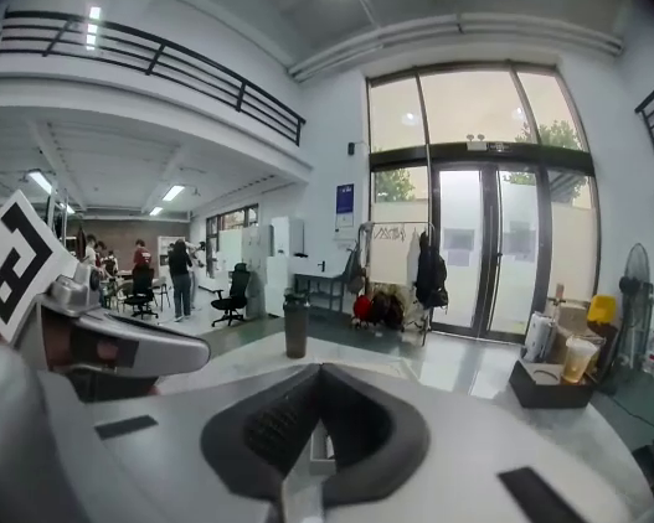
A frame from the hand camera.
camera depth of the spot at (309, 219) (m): 3.2
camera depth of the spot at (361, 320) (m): 2.6
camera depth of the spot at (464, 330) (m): 2.2
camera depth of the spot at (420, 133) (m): 2.4
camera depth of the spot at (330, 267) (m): 3.0
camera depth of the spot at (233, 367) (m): 0.5
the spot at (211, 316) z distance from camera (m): 3.2
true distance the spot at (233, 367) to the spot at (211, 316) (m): 3.5
